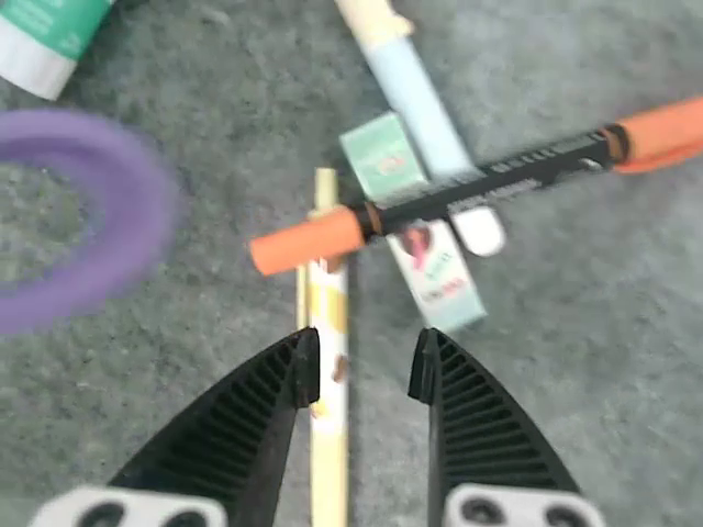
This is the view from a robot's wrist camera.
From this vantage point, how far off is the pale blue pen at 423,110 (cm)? 13 centimetres
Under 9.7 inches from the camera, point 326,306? Yes
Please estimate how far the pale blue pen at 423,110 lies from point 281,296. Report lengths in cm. 7 centimetres
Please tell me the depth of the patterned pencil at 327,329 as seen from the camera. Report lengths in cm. 14 centimetres
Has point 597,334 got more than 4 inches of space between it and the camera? Yes
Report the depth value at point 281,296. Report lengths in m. 0.15 metres
